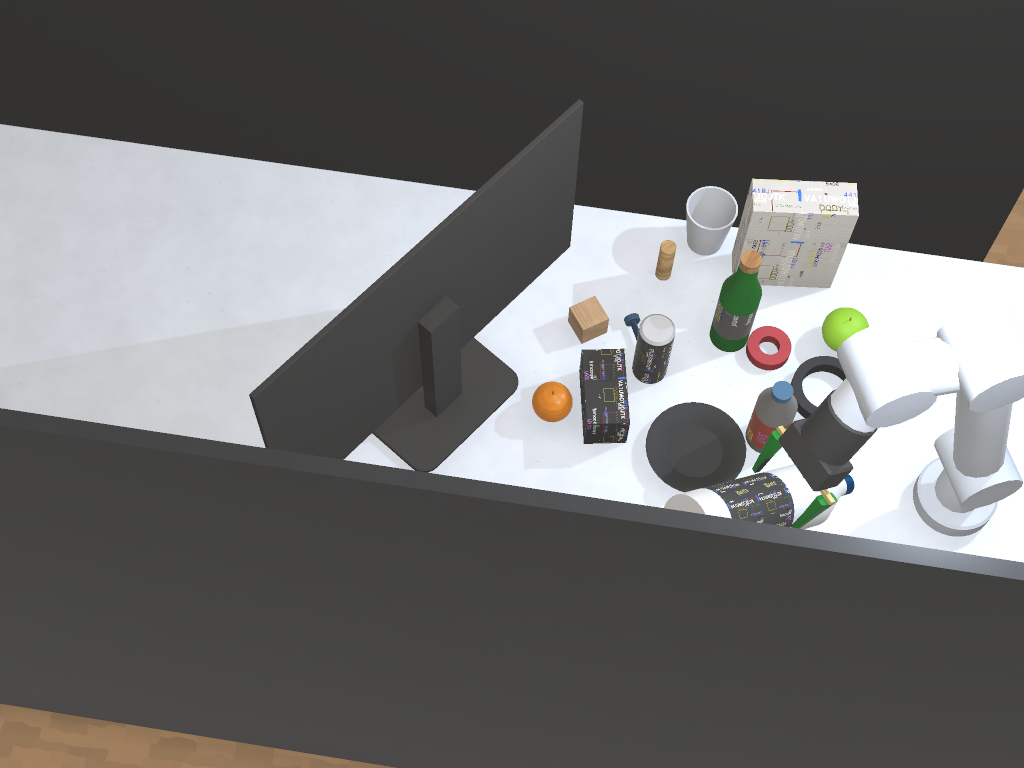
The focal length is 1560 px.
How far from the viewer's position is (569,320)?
2.422 metres

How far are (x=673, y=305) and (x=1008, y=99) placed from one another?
664 mm

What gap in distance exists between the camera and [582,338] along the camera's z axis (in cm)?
239.9

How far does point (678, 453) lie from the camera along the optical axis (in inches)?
91.80

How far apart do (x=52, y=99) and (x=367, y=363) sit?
4.130ft

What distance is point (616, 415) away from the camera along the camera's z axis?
2284mm

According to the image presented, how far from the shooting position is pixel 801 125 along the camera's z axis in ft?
8.862

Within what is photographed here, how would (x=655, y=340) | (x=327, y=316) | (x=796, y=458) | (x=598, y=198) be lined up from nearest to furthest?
(x=796, y=458), (x=655, y=340), (x=327, y=316), (x=598, y=198)

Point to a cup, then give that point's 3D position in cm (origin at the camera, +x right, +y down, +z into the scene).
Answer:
(709,219), at (31.5, -26.3, 249.4)

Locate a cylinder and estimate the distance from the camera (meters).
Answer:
(665, 260), 2.410 meters

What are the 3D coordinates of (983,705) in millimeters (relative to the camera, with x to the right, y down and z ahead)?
(615, 419, 2037)

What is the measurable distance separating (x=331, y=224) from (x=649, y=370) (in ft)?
1.877

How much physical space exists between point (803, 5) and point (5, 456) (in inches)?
54.80

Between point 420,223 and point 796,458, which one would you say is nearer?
point 796,458

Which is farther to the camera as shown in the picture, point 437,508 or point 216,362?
point 216,362

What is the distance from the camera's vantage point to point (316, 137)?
9.733 ft

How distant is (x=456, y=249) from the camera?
6.748ft

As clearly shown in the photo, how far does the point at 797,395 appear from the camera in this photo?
235.5 cm

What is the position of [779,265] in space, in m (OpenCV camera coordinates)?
(0.412, -0.183, 2.409)
